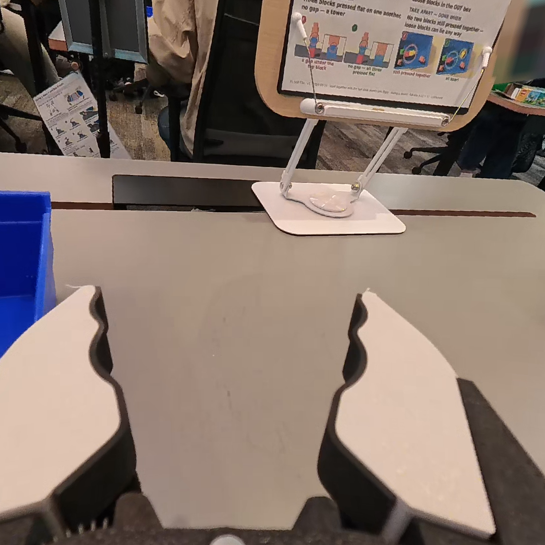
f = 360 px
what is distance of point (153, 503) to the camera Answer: 20.9 centimeters
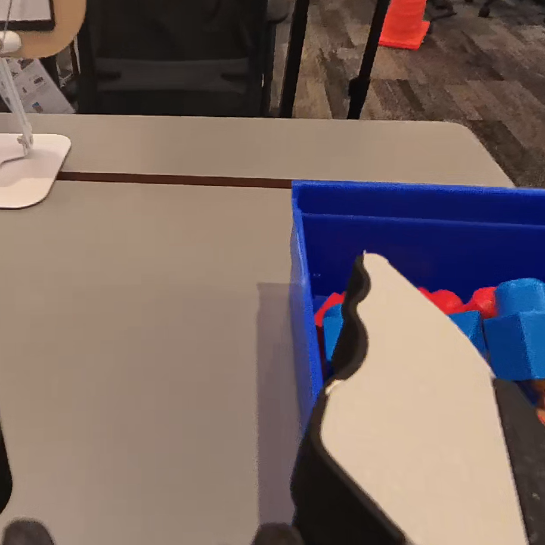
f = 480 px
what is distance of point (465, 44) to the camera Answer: 340.3 centimeters
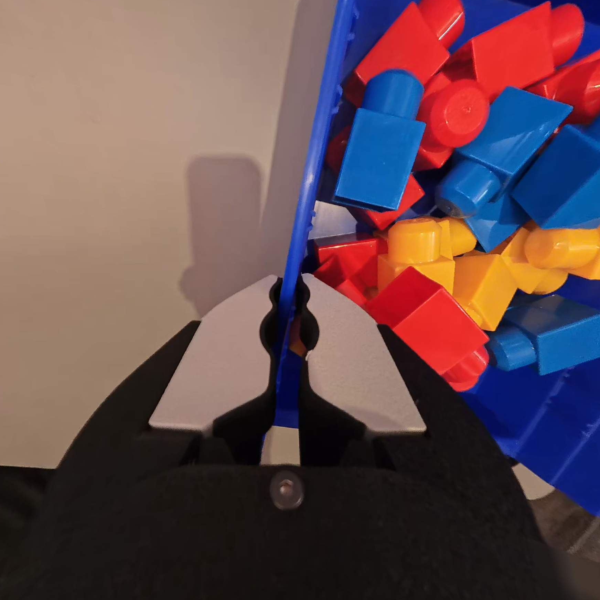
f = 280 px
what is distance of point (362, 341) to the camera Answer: 8.9 centimeters
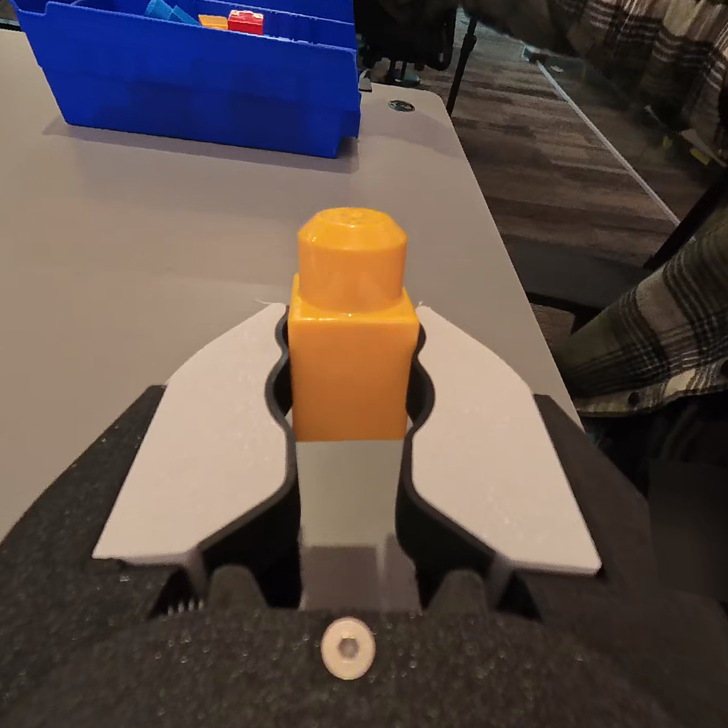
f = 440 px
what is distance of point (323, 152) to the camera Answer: 43.9 centimeters
